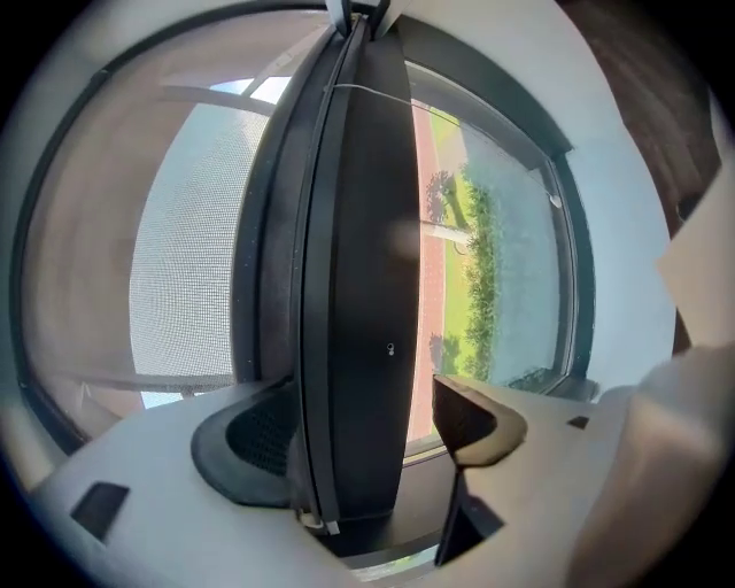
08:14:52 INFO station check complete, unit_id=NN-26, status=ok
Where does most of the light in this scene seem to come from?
Daylight from outside

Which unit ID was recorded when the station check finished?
The recorded unit ID was NN-26.

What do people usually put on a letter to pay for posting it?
A postage stamp

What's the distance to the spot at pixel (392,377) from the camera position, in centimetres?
approximately 9.8 cm

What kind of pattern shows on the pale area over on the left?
A fine mesh grid

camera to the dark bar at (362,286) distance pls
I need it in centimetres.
approximately 9.3 cm

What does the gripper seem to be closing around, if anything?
The dark upright frame piece

